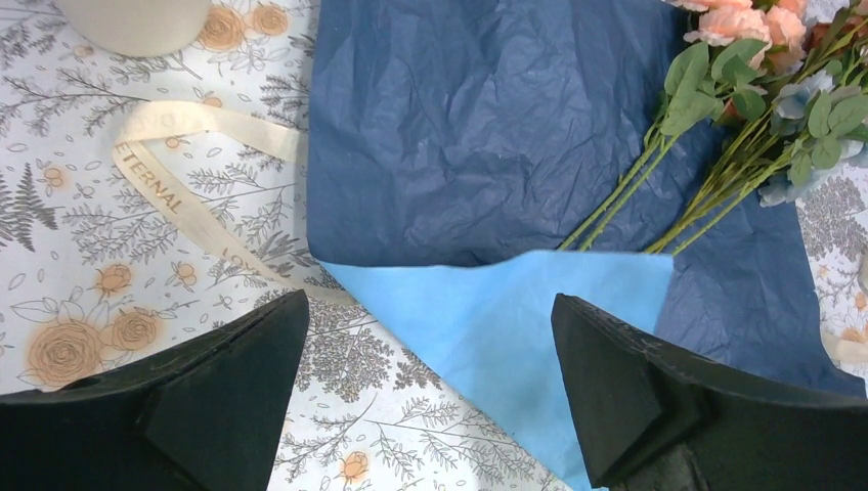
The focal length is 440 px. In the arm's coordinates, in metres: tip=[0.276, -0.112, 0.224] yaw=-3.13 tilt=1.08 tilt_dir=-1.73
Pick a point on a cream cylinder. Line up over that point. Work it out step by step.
Cream cylinder: at (136, 28)
Where the gripper would land: (354, 319)
Offset right in the image ≈ -0.159 m
Offset up in the image ≈ 0.192 m
Image right, in the arm's axes = (cos(yaw), sin(yaw)) = (cos(-3.13), sin(-3.13)) = (-1.000, -0.012)
Image up, in the arm's axes = (-sin(yaw), cos(yaw)) = (0.012, -1.000)
Move = offset right * image right + offset up * image up = -0.159 * (-1.000, -0.012) + 0.192 * (0.012, -1.000) = (0.161, -0.190) m
Target = tip + move = (0.276, -0.112) + (0.161, -0.190) = (0.437, -0.302) m
Distance to move = sqrt(0.161^2 + (-0.190)^2) = 0.249 m
Lined up to begin with (within 0.02 m)? 0.249 >= 0.02, so no
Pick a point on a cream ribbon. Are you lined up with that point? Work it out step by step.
Cream ribbon: at (167, 118)
Where the gripper would land: (354, 319)
Offset right in the image ≈ -0.137 m
Offset up in the image ≈ 0.136 m
Image right, in the arm's axes = (cos(yaw), sin(yaw)) = (cos(-3.13), sin(-3.13)) = (-1.000, -0.012)
Image up, in the arm's axes = (-sin(yaw), cos(yaw)) = (0.012, -1.000)
Move = offset right * image right + offset up * image up = -0.137 * (-1.000, -0.012) + 0.136 * (0.012, -1.000) = (0.139, -0.134) m
Target = tip + move = (0.276, -0.112) + (0.139, -0.134) = (0.415, -0.246) m
Distance to move = sqrt(0.139^2 + (-0.134)^2) = 0.193 m
Lined up (within 0.02 m)? 0.193 >= 0.02, so no
